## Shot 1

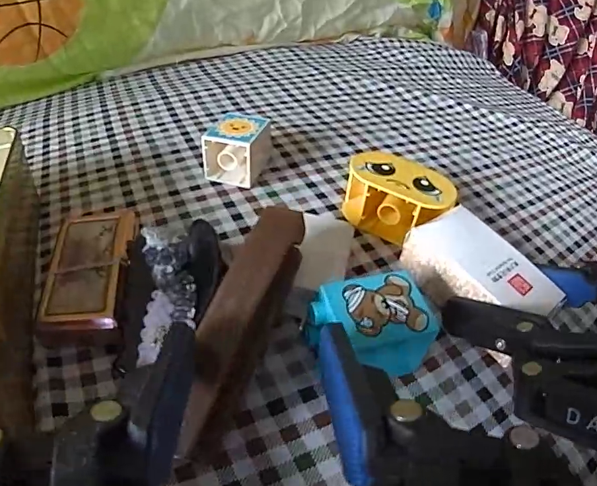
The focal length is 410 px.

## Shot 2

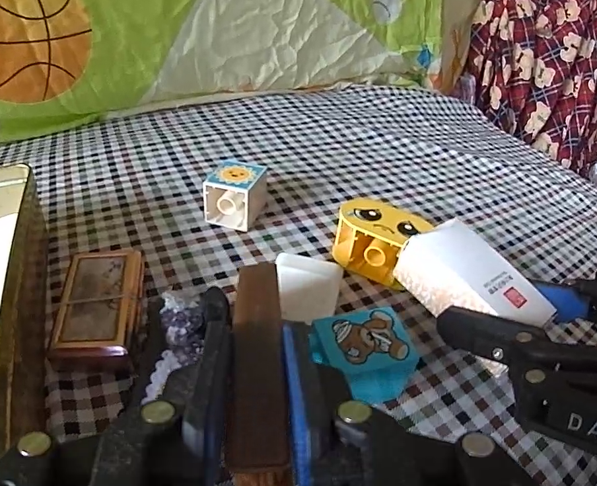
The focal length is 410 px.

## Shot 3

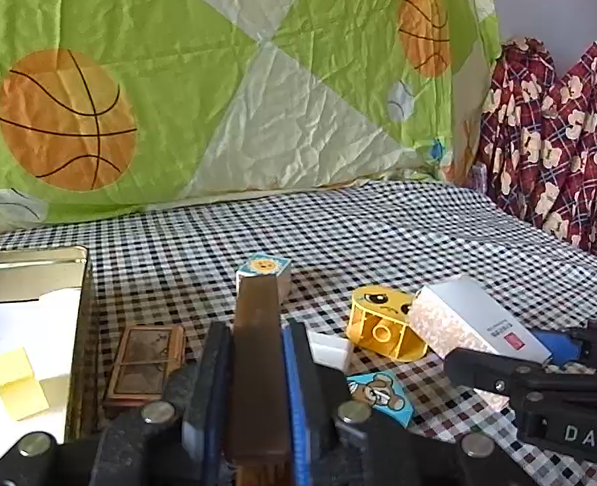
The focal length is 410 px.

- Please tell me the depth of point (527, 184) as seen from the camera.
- It's about 754 millimeters away.
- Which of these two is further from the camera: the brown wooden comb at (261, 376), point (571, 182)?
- Point (571, 182) is farther.
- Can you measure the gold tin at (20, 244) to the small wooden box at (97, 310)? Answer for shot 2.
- I'd say 51 millimeters.
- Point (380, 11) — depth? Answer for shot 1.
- Depth: 493 millimeters.
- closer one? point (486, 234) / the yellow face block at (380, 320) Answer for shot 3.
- The yellow face block at (380, 320), by the look of it.
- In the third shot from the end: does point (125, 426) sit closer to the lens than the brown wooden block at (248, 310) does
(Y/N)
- Y.
